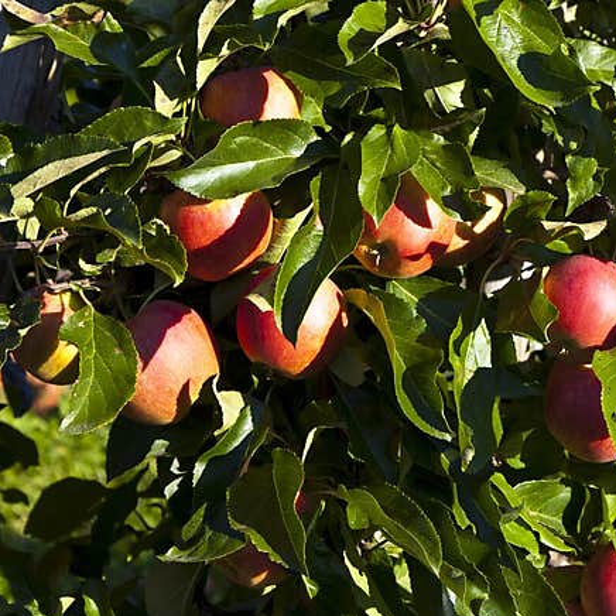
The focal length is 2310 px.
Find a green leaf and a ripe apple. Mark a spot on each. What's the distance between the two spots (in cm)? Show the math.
Green leaf: at (250, 158), depth ≈ 136.0 cm
Ripe apple: at (168, 362), depth ≈ 142.1 cm
Difference in the image plane ≈ 13.1 cm
Depth difference = 142.1 − 136.0 = 6.1 cm
Total distance = √(difference in the image plane² + depth difference²) = √(13.1² + 6.1²) = 14.5 cm
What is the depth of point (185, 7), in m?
1.448
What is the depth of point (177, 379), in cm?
142.5
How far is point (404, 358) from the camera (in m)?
1.408
